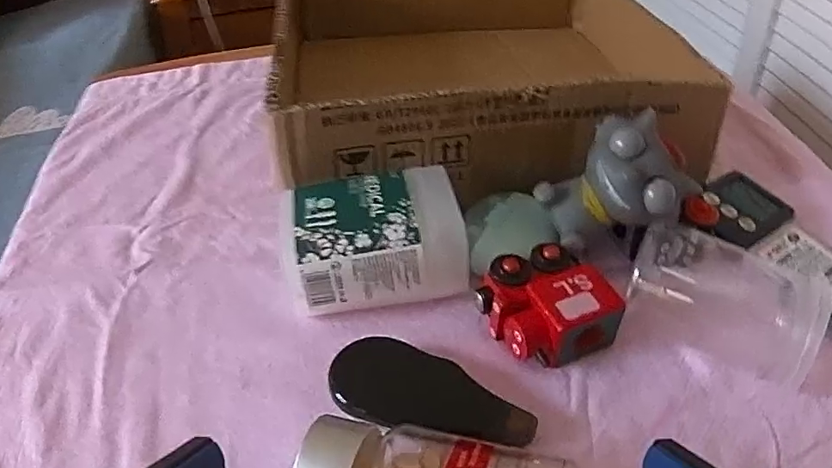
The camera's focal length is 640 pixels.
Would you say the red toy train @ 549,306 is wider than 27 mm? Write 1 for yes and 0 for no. 1
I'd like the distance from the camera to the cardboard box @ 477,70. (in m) Seen from the camera, the cardboard box @ 477,70 lies at a depth of 0.454 m.
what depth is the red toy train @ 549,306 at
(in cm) Looking through the camera, the red toy train @ 549,306 is about 26.6 cm away.
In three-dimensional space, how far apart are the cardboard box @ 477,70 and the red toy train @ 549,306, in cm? distance from the cardboard box @ 477,70 to the red toy train @ 549,306 is roughly 25.4 cm
